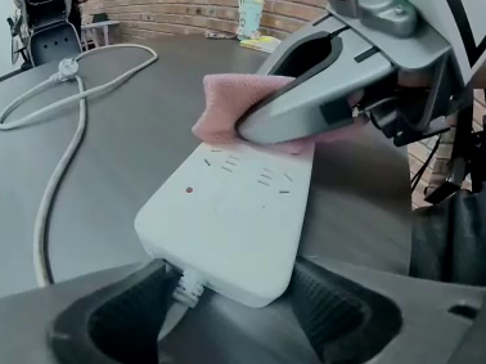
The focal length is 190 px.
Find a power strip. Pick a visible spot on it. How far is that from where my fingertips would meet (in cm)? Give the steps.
Where the fingertips would meet: pixel (242, 255), depth ≈ 11.0 cm
Power strip: pixel (230, 205), depth ≈ 10.8 cm
Ahead = object depth - fingertip depth = 10.8 - 11.0 = -0.2 cm
Right of the fingertips ≈ -0.7 cm
Down from the fingertips ≈ -3.1 cm
Distance = sqrt(ahead^2 + right^2 + down^2) = sqrt((-0.2)^2 + (-0.7)^2 + (-3.1)^2) = 3.2 cm
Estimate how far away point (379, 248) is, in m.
0.121
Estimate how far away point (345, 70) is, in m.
0.090
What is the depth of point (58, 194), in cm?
12.8
